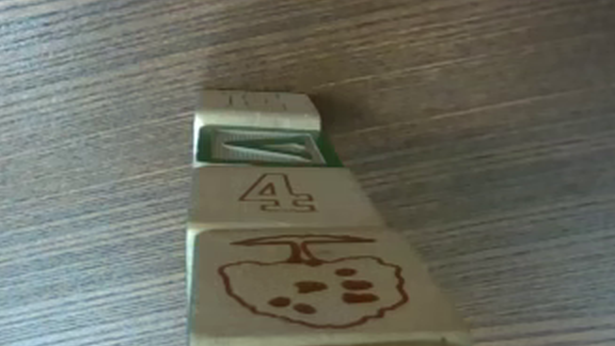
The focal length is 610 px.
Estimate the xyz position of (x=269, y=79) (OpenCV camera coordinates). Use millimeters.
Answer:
(-11, -26, 174)

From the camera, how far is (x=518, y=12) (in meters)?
0.175

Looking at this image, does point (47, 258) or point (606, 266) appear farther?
point (606, 266)

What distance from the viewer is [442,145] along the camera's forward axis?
0.609 ft

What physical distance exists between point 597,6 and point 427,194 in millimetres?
66

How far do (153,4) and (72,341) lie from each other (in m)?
0.112

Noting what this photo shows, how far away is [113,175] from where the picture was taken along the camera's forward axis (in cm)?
17.8

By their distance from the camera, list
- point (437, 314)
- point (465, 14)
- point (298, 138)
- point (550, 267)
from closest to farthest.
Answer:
point (437, 314)
point (298, 138)
point (465, 14)
point (550, 267)

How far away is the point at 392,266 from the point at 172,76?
11.0cm

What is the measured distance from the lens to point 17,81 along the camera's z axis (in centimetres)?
16.6

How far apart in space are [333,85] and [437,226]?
0.181 ft

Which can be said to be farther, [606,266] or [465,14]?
[606,266]

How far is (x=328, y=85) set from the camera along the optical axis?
17.6 cm

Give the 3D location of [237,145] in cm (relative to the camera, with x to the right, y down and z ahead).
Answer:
(-1.5, -0.6, 13.0)

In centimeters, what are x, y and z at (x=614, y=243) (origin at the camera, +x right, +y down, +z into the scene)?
(9.5, 2.3, 20.2)

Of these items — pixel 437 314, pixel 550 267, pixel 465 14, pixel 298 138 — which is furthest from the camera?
pixel 550 267

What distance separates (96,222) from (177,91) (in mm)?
48

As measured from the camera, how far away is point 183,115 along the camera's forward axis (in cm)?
17.4

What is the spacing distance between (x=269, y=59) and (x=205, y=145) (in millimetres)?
51

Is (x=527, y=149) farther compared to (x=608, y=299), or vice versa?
(x=608, y=299)

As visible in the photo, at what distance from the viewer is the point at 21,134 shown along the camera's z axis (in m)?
0.170

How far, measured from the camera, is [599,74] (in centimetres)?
18.3

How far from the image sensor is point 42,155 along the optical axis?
0.568 ft
